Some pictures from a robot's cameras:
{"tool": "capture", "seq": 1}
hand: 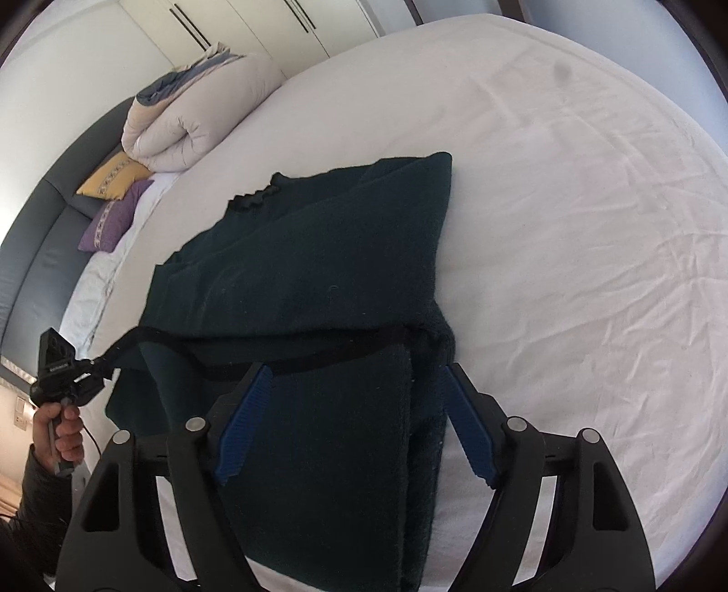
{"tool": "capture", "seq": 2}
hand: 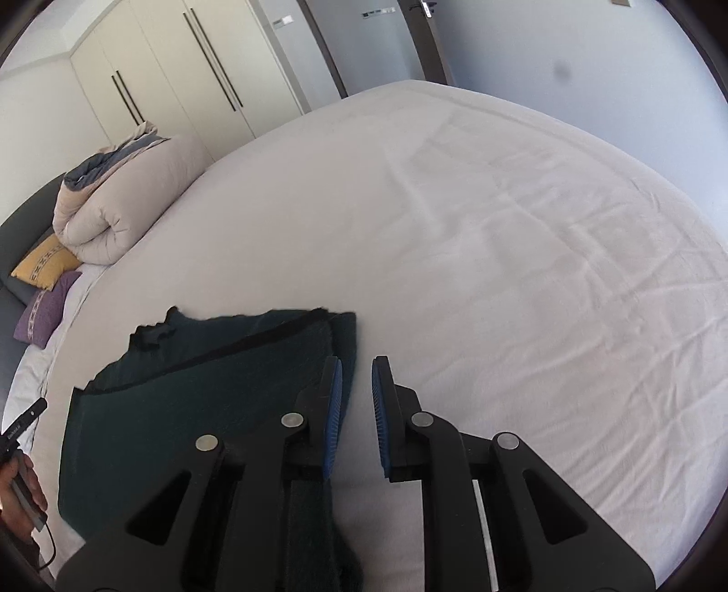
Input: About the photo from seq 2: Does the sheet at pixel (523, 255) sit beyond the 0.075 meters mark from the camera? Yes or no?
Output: yes
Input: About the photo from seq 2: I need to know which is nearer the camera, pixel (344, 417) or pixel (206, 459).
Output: Pixel (206, 459) is in front.
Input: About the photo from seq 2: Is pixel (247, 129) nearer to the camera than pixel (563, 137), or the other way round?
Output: Pixel (563, 137), it seems.
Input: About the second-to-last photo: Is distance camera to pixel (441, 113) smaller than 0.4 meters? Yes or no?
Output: yes
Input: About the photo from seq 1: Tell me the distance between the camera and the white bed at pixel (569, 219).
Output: Approximately 0.141 meters.
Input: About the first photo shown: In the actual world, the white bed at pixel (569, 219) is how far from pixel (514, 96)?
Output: I get 0.206 meters.
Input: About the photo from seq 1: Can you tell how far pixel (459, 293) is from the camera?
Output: Approximately 0.161 meters.
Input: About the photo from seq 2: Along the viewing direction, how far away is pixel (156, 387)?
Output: Looks like 0.213 meters.
